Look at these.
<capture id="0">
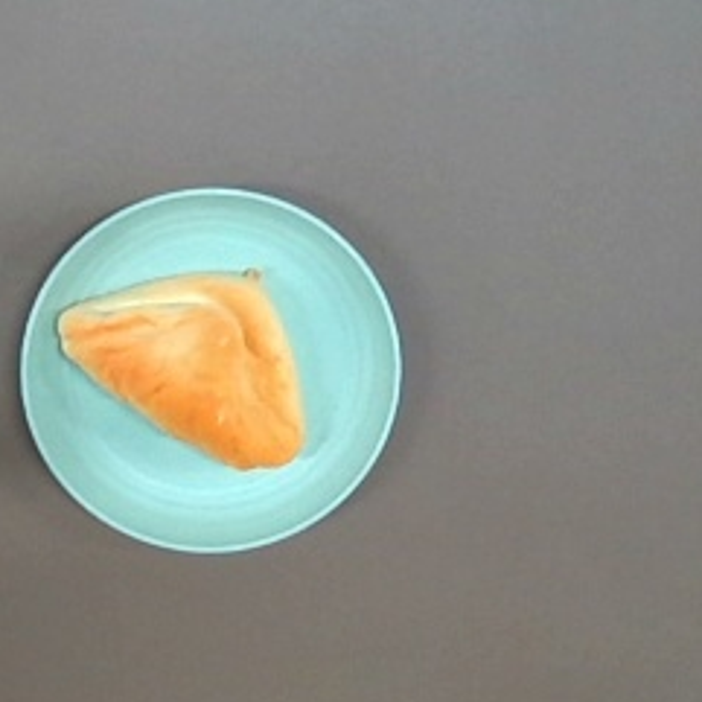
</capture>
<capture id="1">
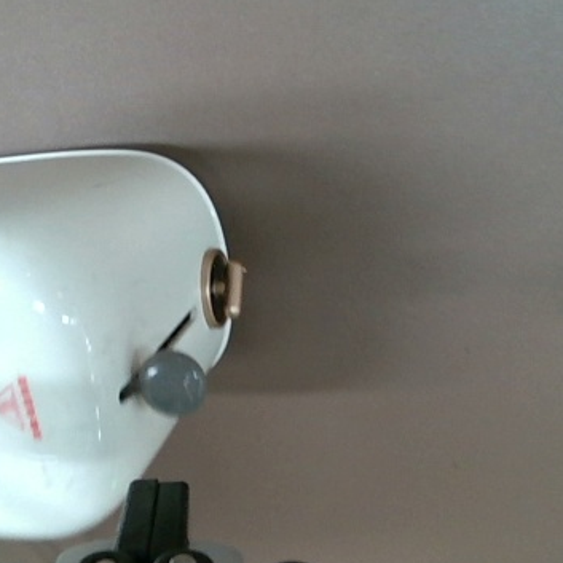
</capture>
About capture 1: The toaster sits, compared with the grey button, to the left in the photo.
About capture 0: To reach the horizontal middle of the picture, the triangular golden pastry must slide right.
